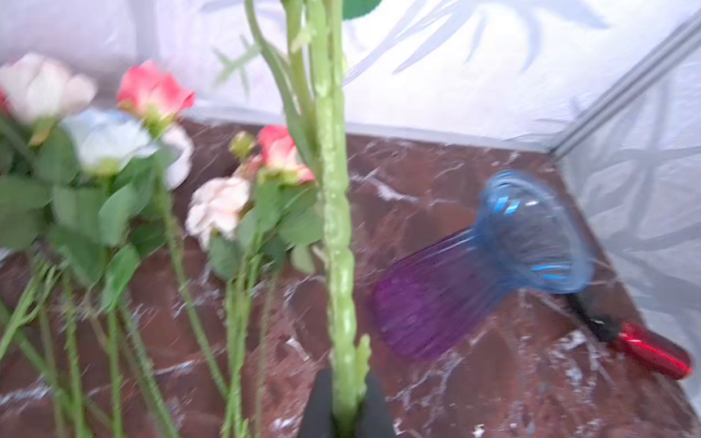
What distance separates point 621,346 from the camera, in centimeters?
58.7
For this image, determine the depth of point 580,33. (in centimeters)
58.1
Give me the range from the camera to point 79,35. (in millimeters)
406
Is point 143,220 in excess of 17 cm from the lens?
yes
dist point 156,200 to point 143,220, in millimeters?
30
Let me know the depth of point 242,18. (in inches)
17.1
